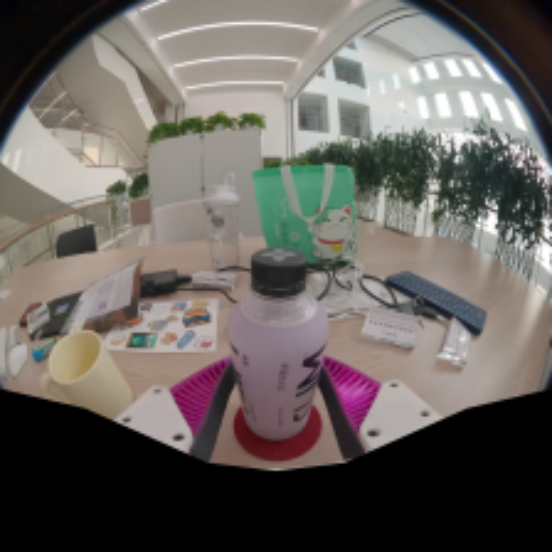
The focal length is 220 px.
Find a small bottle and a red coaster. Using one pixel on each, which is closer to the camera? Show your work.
Small bottle: at (279, 331), depth ≈ 9.3 cm
Red coaster: at (264, 449), depth ≈ 14.6 cm
Comparison: 9.3 < 14.6
Closer to the camera: small bottle
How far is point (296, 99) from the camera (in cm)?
455.6
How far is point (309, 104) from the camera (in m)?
4.61
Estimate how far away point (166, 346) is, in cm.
27.8
